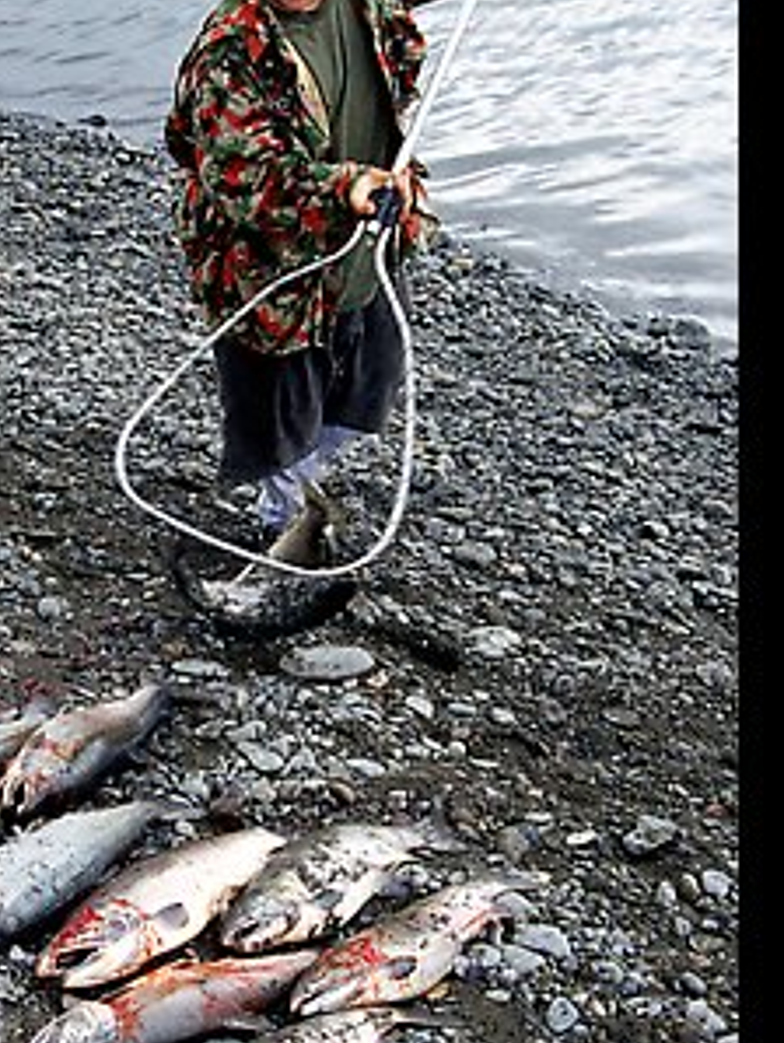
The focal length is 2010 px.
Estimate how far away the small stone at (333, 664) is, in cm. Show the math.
Endpoints: (280, 665), (375, 662)
Actual size ≈ 28.2 cm
Size in the image = √((375 - 280)² + (665 - 662)²) = 95 px
Depth = focal length · actual size / size in the image = 2010 · 28.2 / 95 = 596.7 cm
